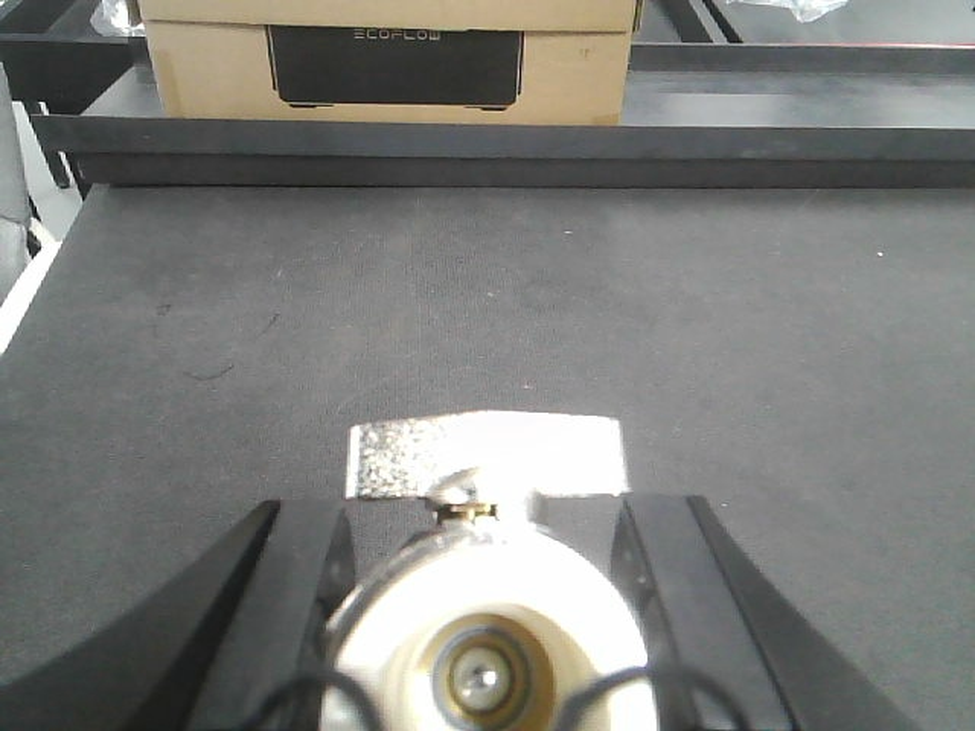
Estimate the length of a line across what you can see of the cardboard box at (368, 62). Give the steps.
Real span ≈ 47.4 cm
Edge pixels: (153, 62), (626, 62)
Span in the image = 626 − 153 = 473 px
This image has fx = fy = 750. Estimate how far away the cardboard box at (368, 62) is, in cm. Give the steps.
Distance = focal length × real span ÷ span in the image = 750 × 47.4 ÷ 473 = 75.2 cm
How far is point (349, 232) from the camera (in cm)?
76.6
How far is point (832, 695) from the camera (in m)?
0.073
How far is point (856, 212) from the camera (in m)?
0.830
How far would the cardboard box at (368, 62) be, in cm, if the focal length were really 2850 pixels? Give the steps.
Distance = focal length × real span ÷ span in the image = 2850 × 47.4 ÷ 473 = 285.6 cm
